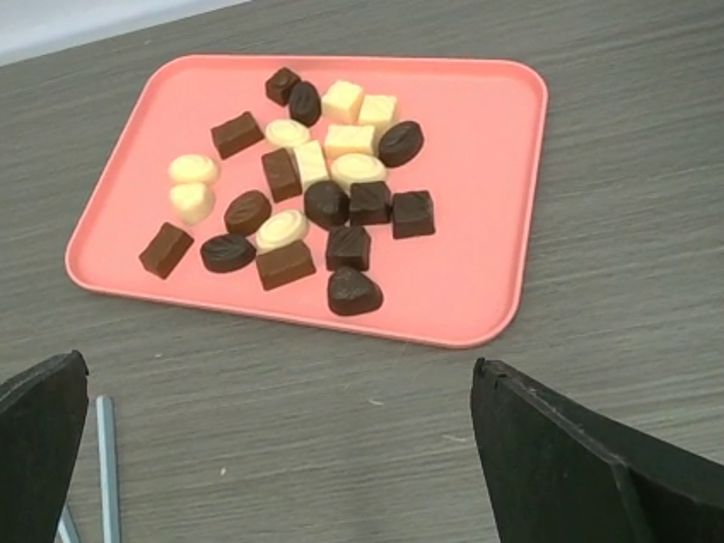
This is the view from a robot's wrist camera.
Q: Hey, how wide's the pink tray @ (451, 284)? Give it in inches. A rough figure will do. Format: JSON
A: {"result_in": 12}
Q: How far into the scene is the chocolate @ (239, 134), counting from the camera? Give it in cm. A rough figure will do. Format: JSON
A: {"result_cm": 48}
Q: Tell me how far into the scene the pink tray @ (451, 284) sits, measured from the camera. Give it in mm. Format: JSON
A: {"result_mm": 400}
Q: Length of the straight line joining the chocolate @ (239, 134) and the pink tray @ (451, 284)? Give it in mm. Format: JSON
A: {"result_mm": 192}
